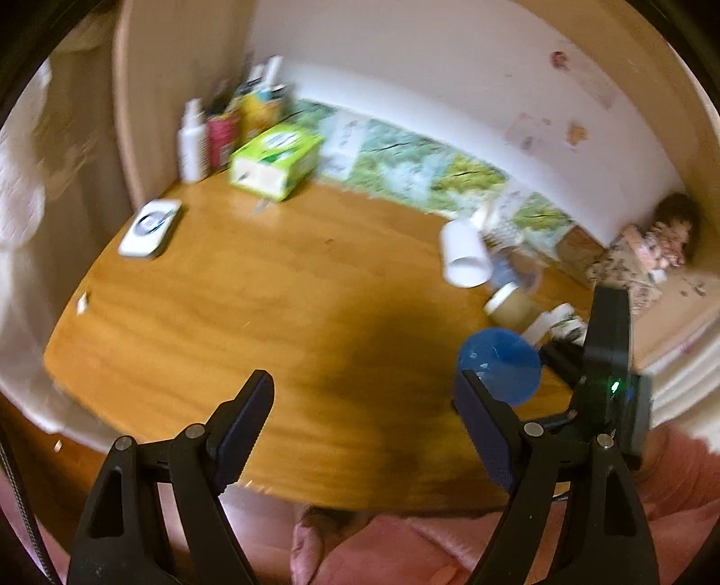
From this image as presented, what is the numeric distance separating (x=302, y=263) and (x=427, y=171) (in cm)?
34.4

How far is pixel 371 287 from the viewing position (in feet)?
1.064

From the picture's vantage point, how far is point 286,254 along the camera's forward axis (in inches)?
12.45

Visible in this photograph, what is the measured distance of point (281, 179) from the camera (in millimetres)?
336

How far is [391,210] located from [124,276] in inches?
15.52

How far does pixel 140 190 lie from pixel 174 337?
0.227m

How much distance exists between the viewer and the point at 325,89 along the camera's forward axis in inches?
15.22

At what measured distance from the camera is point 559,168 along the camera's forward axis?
1.349ft

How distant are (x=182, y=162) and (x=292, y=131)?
0.182m

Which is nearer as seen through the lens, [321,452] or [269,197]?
[321,452]

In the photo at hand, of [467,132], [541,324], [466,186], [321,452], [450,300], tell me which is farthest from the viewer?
[466,186]

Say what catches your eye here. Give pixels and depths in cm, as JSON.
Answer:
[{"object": "green tissue box", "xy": [275, 162], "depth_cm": 31.8}]

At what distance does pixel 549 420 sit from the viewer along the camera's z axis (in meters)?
0.149

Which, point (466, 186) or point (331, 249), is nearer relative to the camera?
point (331, 249)

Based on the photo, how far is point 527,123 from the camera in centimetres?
36.4

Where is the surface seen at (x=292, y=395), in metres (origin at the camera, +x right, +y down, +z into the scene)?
(-0.060, 0.084, 0.230)

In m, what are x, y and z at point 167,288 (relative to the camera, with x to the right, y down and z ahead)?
(-0.208, -0.013, 0.246)

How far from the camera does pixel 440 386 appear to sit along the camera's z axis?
0.903ft
